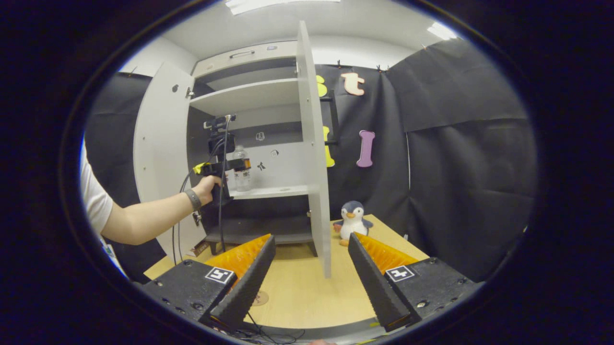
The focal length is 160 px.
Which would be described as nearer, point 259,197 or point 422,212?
point 259,197

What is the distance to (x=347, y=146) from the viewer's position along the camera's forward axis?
3.265ft

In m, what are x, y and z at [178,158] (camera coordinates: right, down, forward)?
(-0.475, -0.075, 0.411)

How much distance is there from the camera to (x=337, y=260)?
50.4cm

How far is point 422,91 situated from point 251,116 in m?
1.112

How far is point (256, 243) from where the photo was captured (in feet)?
0.402

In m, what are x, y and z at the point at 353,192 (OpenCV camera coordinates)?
(0.332, 0.132, 1.064)

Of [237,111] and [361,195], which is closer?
[237,111]

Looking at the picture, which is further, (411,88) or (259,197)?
(411,88)

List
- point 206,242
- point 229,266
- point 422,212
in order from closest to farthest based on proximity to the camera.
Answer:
point 229,266
point 206,242
point 422,212

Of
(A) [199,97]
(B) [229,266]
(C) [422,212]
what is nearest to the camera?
(B) [229,266]

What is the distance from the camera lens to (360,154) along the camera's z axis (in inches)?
39.72

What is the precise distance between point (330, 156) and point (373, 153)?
12.60 inches

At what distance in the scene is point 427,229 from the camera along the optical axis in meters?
0.839

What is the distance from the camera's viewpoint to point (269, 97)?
598 millimetres

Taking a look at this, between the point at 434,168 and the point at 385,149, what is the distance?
0.396 m

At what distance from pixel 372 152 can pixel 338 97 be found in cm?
50.6

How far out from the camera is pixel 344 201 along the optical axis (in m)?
1.073

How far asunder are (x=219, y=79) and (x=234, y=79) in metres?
0.078

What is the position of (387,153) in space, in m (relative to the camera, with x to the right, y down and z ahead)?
(0.585, -0.193, 1.000)

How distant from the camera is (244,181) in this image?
591 millimetres

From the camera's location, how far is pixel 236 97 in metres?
0.519

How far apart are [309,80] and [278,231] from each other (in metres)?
0.644
